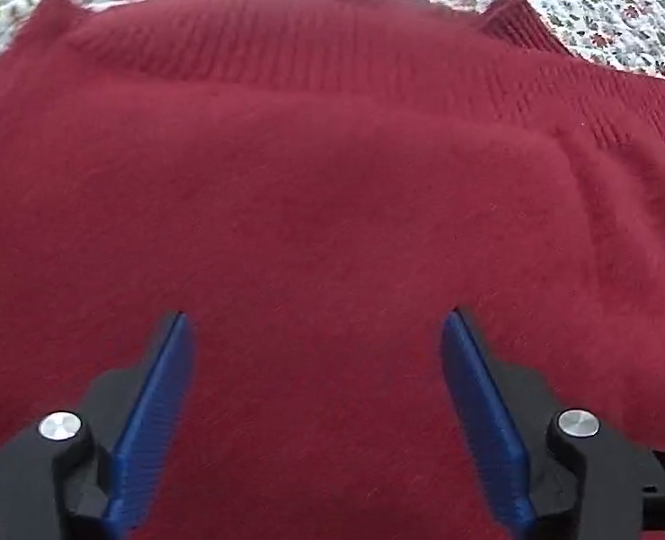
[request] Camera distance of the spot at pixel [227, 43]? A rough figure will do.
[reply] 23 cm.
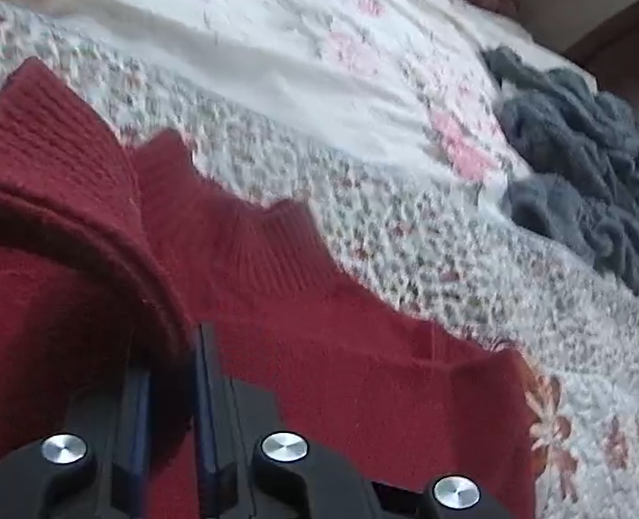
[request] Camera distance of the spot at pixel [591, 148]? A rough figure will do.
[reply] 89 cm.
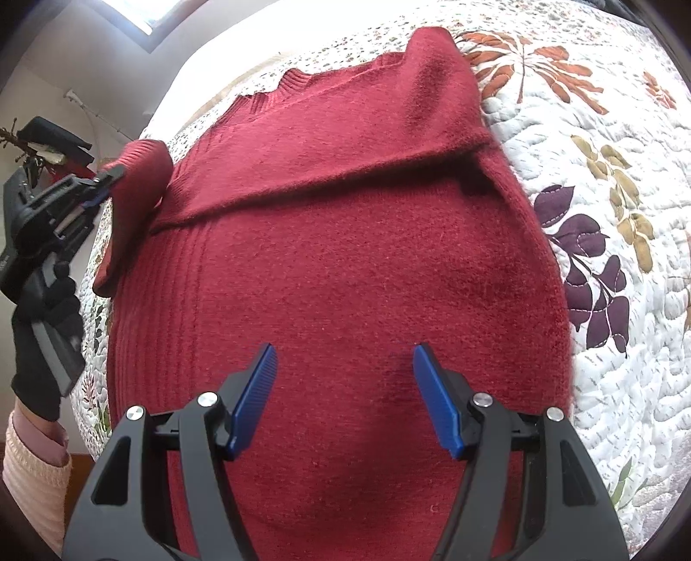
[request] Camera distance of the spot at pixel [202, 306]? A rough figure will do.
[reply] 19 cm.
